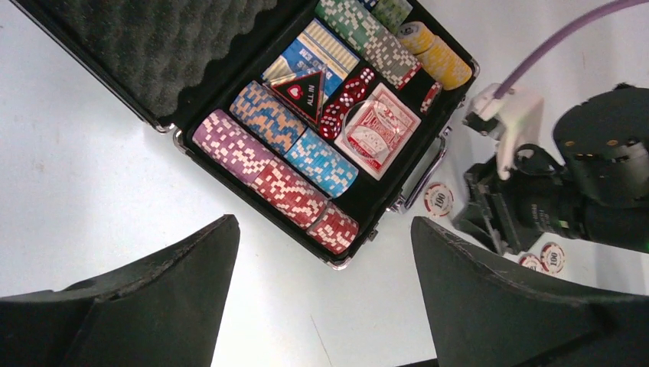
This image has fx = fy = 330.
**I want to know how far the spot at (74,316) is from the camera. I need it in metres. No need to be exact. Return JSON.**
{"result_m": 0.05}

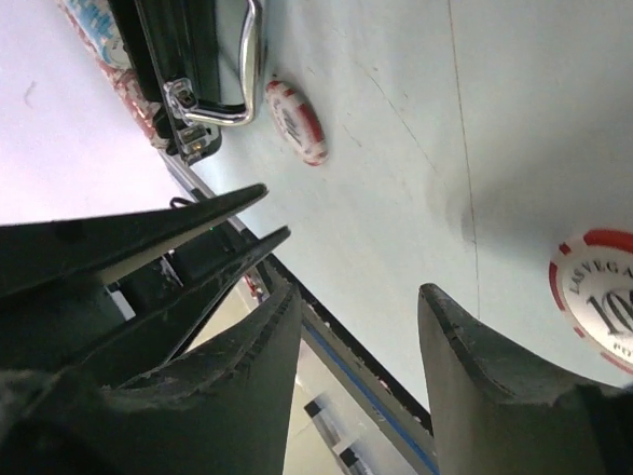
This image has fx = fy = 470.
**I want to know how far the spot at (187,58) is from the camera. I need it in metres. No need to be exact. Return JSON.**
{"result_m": 0.22}

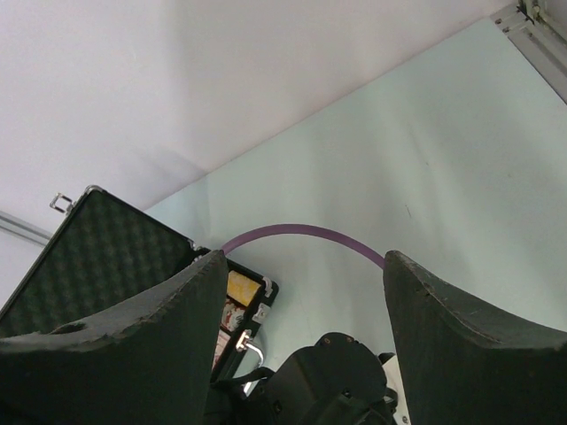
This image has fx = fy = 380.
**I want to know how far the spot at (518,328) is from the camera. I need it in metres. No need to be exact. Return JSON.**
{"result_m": 0.07}

